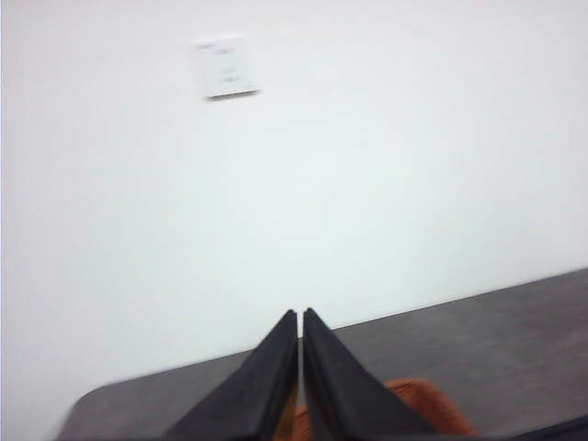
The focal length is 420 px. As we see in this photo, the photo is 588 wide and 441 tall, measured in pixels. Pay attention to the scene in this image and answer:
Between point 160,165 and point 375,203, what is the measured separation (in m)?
0.395

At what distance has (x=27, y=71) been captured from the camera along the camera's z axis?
658 millimetres

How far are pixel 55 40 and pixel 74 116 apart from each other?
0.118m

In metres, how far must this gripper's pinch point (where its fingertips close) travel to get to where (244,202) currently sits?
0.633

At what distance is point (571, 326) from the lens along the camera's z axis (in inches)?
27.91

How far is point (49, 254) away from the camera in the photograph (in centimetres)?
70.2

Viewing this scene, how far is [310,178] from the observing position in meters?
0.764

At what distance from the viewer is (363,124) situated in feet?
2.532

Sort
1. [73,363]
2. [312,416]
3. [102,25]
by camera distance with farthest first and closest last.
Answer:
[73,363]
[102,25]
[312,416]

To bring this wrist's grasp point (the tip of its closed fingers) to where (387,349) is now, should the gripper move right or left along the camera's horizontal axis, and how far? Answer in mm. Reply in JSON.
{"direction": "right", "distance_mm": 148}

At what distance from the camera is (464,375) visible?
2.053ft

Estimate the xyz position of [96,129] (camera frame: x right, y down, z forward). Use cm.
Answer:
(-33.6, -15.2, 69.1)

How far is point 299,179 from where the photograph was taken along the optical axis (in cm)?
76.0

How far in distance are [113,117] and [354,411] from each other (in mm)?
727

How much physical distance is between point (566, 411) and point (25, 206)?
845 mm

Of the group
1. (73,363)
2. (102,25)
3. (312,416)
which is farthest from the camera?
(73,363)

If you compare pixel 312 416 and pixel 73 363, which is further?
pixel 73 363

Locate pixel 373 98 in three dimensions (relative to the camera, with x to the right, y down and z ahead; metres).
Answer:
(0.134, -0.226, 0.770)

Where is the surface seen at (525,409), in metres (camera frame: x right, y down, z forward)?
(0.291, 0.244, 0.541)

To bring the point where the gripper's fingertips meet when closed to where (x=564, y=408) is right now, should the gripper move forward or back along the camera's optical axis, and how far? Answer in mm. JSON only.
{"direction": "forward", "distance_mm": 409}

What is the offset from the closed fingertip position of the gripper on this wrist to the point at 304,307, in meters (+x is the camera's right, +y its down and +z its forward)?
(0.006, 0.135, 0.670)

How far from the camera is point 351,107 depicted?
0.764 meters

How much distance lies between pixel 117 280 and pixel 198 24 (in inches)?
17.94

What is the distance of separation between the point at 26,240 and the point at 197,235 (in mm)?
276

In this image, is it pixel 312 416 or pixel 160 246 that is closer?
pixel 312 416

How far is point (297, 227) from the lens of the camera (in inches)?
30.26

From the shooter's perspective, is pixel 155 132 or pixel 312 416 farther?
pixel 155 132
